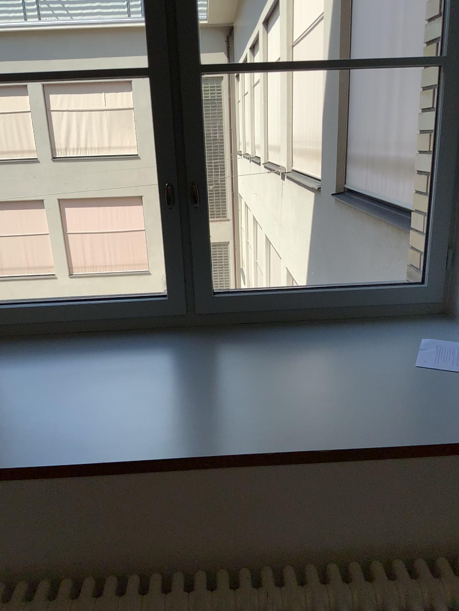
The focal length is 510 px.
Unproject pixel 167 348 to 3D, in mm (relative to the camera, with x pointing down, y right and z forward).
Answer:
(152, -187, 1556)

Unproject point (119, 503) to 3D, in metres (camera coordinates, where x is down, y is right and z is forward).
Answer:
(0.43, -0.23, 1.06)

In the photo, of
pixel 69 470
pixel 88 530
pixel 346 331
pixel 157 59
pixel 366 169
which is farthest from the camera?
pixel 366 169

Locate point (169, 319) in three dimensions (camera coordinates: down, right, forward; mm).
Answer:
(71, -198, 1716)

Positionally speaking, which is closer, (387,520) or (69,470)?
(69,470)

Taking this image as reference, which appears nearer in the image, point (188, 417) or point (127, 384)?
point (188, 417)

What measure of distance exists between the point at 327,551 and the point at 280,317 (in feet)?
2.63

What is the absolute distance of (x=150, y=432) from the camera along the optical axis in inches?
43.5

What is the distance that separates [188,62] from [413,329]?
1082mm

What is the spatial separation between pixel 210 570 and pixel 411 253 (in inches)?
54.9

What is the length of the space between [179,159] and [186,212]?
6.3 inches

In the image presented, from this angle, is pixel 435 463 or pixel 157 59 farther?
pixel 157 59

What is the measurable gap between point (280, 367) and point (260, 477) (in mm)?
391

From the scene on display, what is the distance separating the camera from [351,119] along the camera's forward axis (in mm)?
4137

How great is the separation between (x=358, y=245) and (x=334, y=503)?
305cm

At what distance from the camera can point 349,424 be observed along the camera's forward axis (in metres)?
1.11

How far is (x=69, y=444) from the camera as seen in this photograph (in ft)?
3.51

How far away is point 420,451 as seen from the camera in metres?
1.05

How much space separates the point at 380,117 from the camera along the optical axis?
12.8 feet

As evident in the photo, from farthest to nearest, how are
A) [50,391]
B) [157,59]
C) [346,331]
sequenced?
1. [346,331]
2. [157,59]
3. [50,391]

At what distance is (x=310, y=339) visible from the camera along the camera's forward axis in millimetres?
1590

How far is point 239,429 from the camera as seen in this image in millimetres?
1104

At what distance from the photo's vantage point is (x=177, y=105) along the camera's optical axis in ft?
4.95
